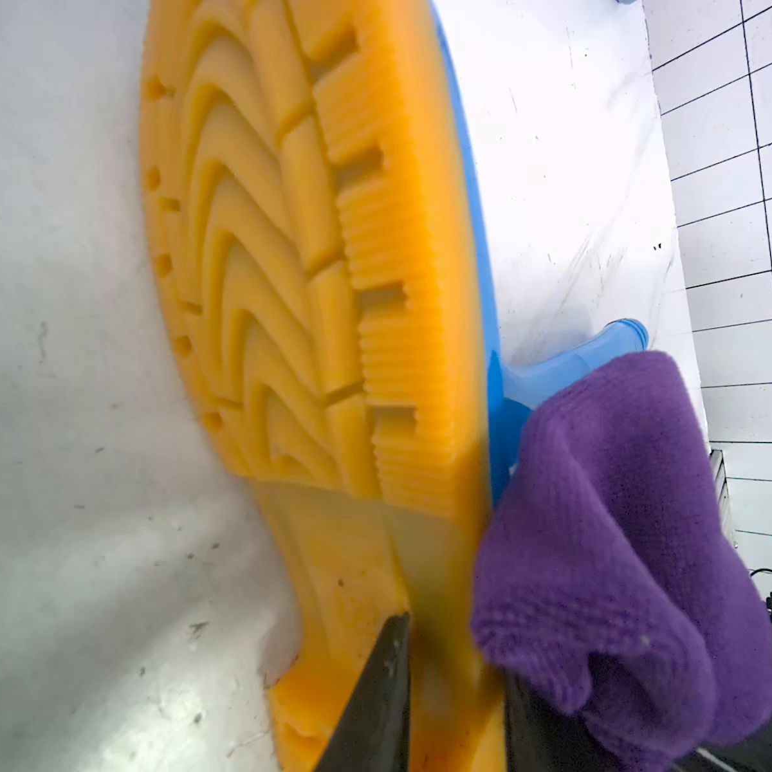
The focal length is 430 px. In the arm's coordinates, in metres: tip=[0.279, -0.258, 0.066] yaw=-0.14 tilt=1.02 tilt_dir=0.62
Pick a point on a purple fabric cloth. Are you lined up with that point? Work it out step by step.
Purple fabric cloth: at (619, 604)
Spot straight below the gripper: (440, 631)
Error right in the image ≈ -0.010 m, ignoring height (the point only appears right of the landing spot because of the viewpoint)
Error up in the image ≈ 0.017 m
Image right, in the arm's axes = (cos(yaw), sin(yaw)) = (cos(-0.14), sin(-0.14)) = (0.990, -0.140)
Image up, in the arm's axes = (-sin(yaw), cos(yaw)) = (0.140, 0.990)
Move = error right * image right + error up * image up = -0.010 * (0.990, -0.140) + 0.017 * (0.140, 0.990) = (-0.008, 0.018) m
Goal = tip + move = (0.279, -0.258) + (-0.008, 0.018) = (0.271, -0.240) m
Length of the move = sqrt((-0.008)^2 + 0.018^2) = 0.01970 m
Lined up (within 0.02 m)? 0.01970 < 0.02, so yes
